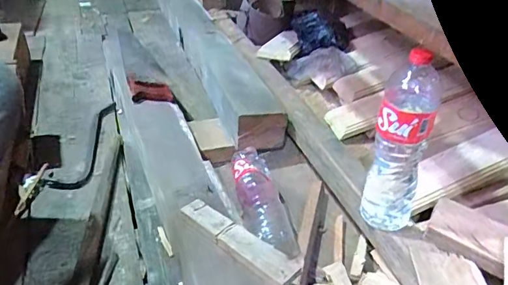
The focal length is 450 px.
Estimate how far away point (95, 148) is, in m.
1.102
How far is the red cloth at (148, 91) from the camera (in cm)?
114.1
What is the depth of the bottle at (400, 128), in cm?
72.7
